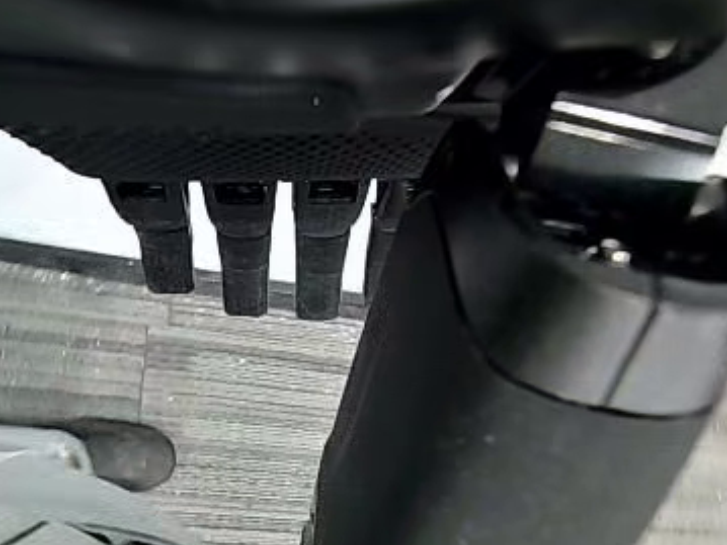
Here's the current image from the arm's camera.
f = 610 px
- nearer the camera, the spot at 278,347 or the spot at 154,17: The spot at 154,17
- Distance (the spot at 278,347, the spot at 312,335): 3.5 cm
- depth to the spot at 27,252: 48.8 cm
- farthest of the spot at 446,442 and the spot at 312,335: The spot at 312,335
